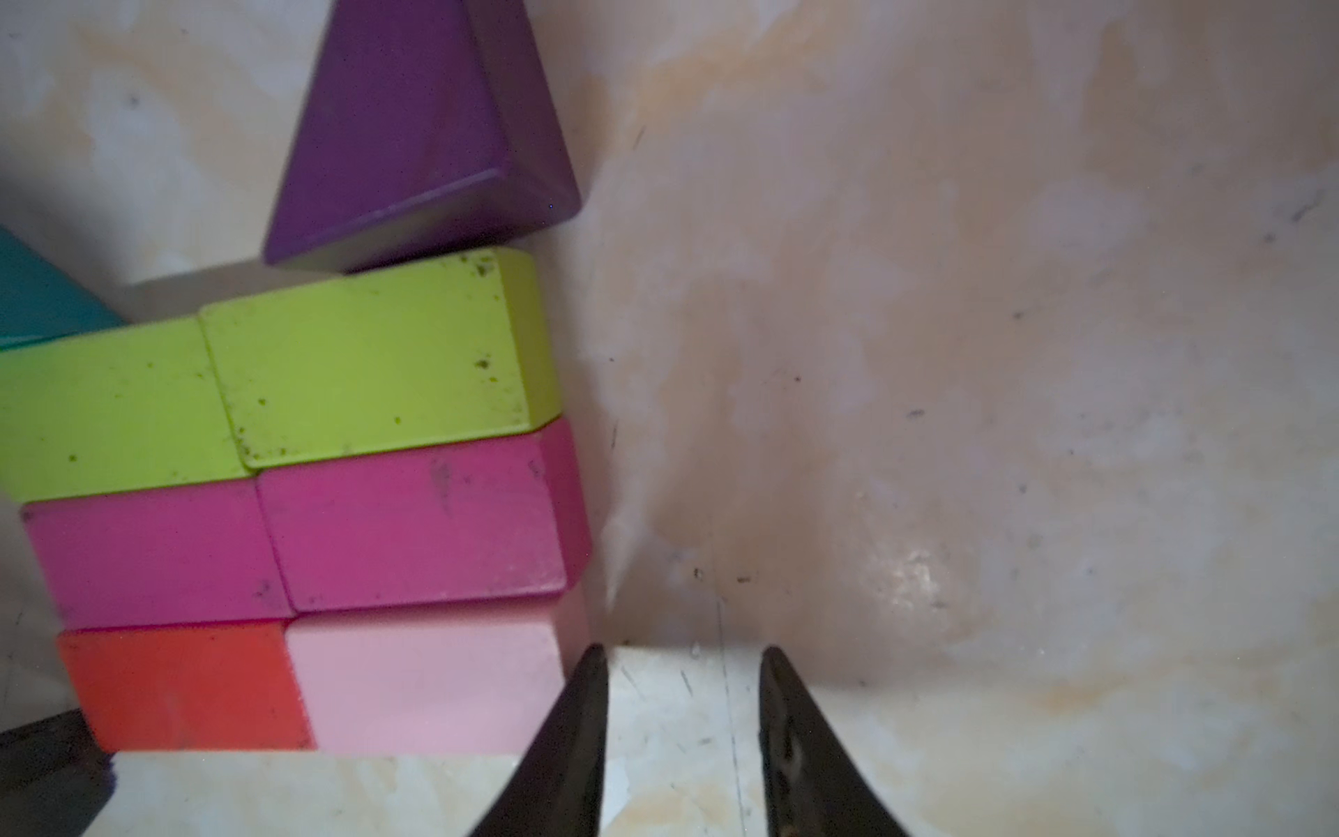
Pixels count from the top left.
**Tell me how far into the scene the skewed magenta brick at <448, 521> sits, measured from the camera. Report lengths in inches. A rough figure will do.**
3 in

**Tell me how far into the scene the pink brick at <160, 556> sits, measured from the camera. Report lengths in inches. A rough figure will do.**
4 in

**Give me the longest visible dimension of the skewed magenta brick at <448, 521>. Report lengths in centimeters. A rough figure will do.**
6 cm

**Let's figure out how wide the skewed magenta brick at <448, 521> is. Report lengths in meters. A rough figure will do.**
0.03 m

